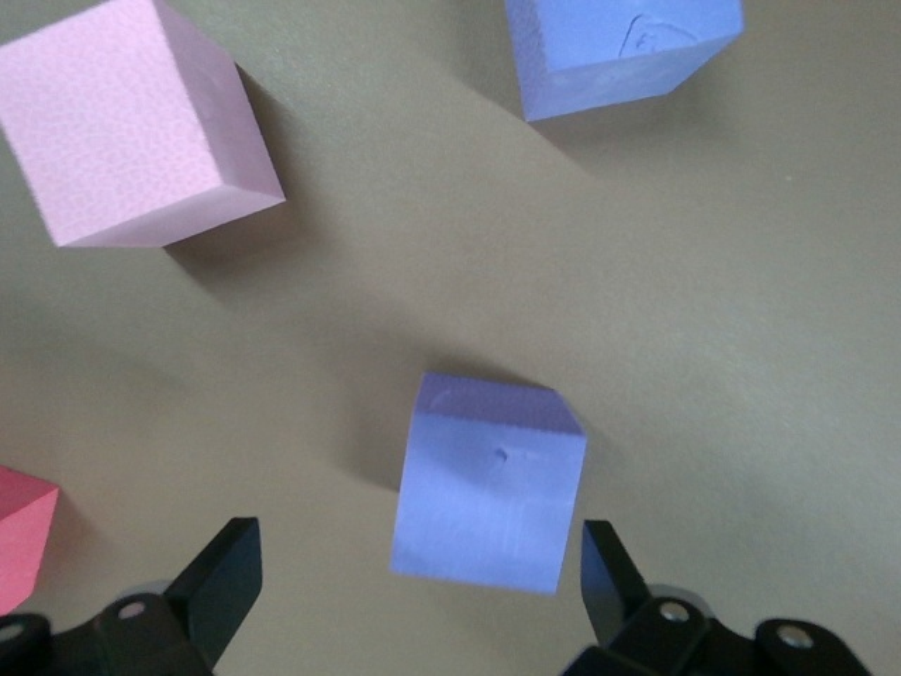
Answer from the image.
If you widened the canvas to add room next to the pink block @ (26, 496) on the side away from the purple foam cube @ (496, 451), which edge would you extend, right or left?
Left
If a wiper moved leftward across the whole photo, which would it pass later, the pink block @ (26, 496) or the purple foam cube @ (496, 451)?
The pink block
